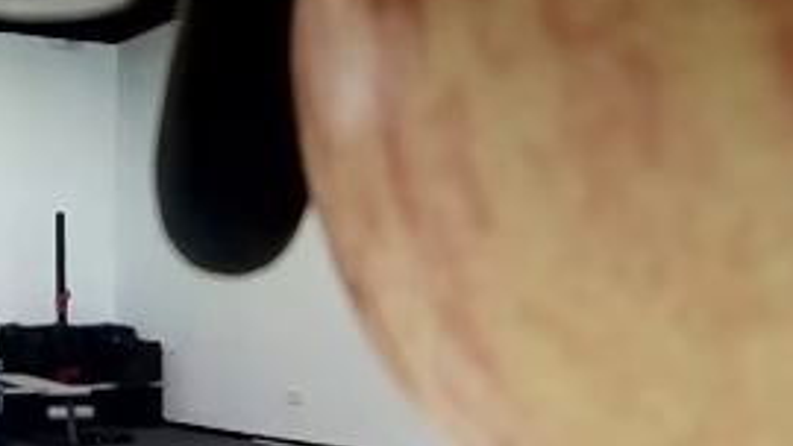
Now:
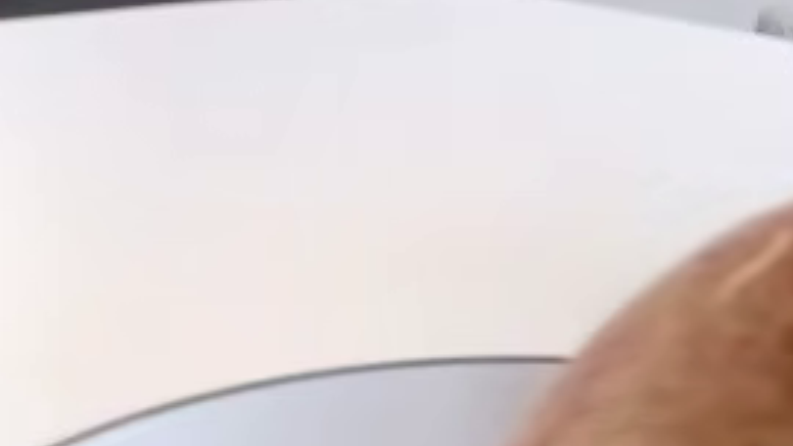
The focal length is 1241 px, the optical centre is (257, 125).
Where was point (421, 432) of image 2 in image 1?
out of view
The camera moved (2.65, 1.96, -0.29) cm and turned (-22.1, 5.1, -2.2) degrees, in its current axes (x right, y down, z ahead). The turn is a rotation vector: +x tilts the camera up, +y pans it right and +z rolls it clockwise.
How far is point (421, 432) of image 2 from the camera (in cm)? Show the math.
Match in image 1: out of view, so can't triangulate
Depth by eye ≈ 18.9 cm
